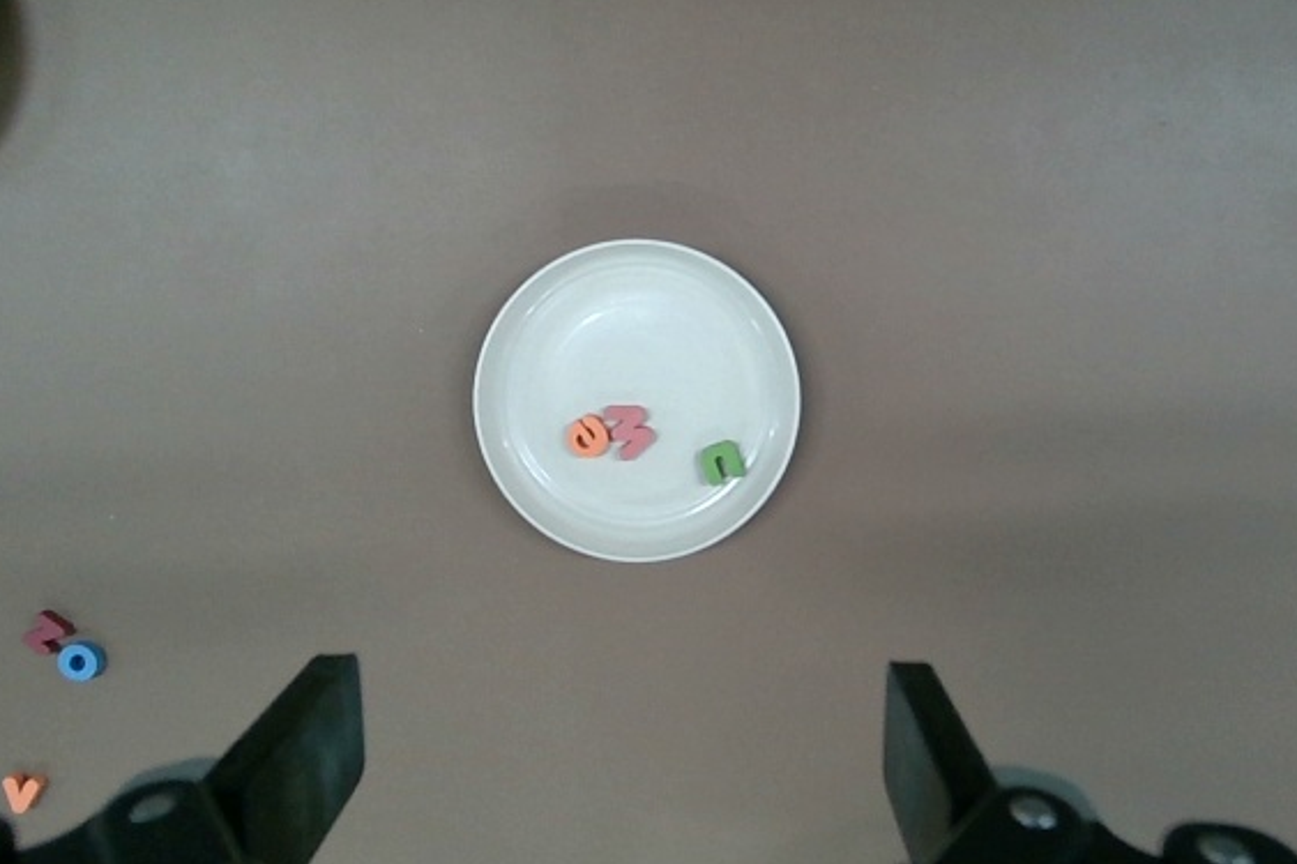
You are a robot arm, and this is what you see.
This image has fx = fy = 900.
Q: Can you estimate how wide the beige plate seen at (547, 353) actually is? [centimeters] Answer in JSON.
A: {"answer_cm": 19.8}
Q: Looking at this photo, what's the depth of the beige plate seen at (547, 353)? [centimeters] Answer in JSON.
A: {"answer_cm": 55.3}
